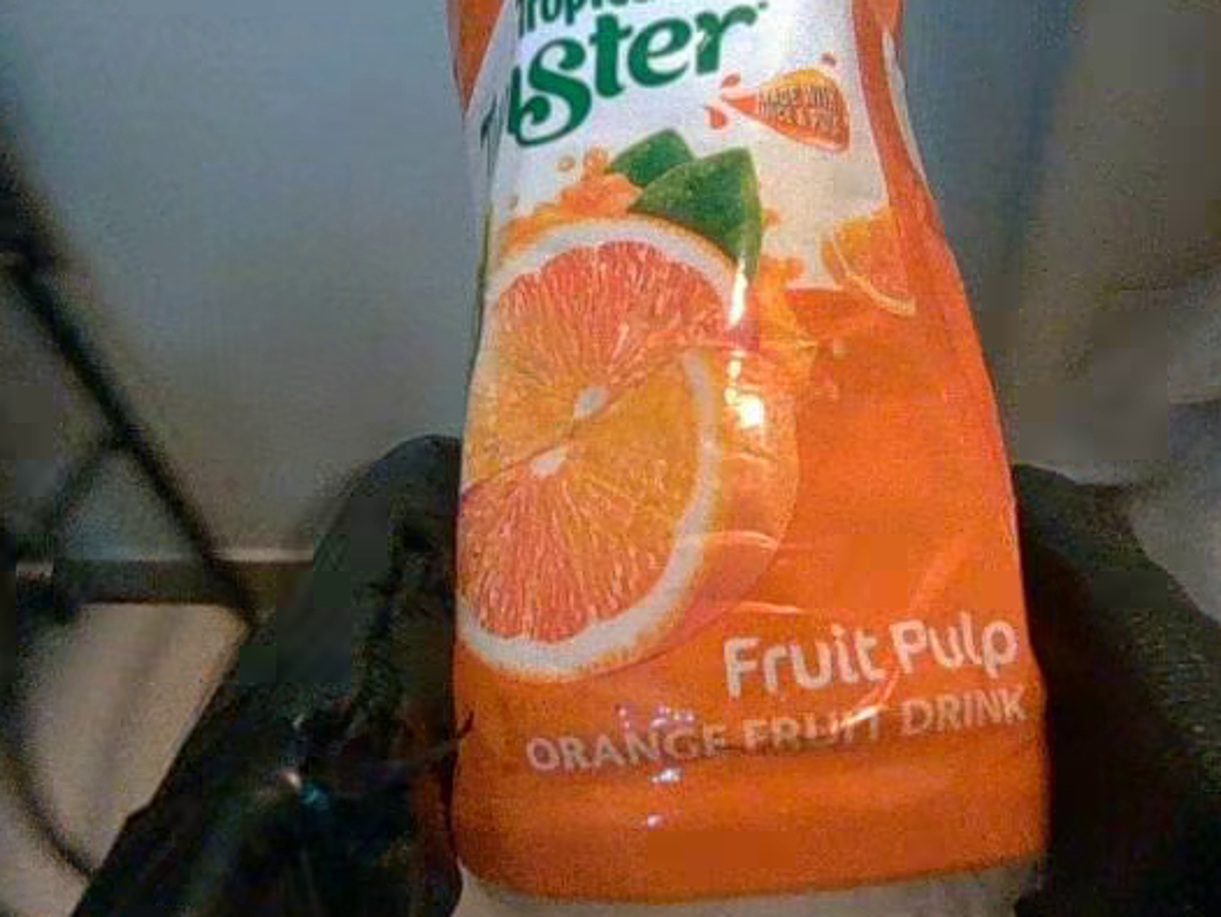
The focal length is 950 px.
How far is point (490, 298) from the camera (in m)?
0.081
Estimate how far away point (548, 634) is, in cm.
6.4
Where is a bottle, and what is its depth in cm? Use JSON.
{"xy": [718, 400], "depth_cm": 6.8}
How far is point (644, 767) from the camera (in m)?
0.061
